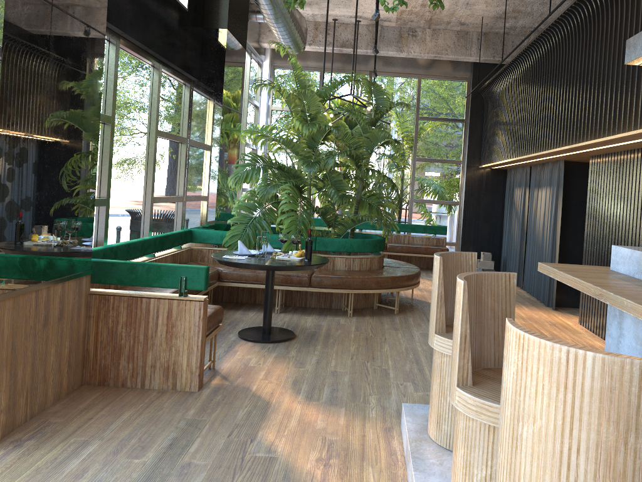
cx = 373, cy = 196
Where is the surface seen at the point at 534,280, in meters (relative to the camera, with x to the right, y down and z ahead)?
(2.42, 1.26, 8.40)

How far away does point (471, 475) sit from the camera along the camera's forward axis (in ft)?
6.76

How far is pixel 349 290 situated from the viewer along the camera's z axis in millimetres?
6219

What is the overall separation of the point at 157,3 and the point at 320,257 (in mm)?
2897

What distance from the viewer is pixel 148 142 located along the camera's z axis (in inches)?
224

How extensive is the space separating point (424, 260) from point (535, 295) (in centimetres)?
293

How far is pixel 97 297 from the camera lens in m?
3.76

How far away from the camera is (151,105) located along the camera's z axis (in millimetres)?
5701

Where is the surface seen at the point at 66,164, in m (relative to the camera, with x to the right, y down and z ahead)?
(-1.88, -0.20, 3.39)

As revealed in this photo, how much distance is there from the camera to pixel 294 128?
733 centimetres

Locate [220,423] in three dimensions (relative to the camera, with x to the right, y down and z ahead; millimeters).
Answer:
(-911, 1347, 3308)

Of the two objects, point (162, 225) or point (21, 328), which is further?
point (162, 225)

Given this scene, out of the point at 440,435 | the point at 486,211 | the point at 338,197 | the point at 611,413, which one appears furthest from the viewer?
the point at 486,211

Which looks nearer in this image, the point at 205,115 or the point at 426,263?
the point at 205,115

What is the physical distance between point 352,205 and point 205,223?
2.13 meters

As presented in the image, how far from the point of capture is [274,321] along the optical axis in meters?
5.88

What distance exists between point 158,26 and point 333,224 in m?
3.16

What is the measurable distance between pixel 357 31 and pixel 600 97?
5636 mm

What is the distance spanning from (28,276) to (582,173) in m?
6.70

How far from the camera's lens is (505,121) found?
9.06 meters

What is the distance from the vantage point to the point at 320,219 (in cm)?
1082

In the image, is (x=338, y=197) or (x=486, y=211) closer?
(x=338, y=197)

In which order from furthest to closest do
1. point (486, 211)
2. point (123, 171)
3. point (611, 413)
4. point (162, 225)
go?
1. point (486, 211)
2. point (162, 225)
3. point (123, 171)
4. point (611, 413)
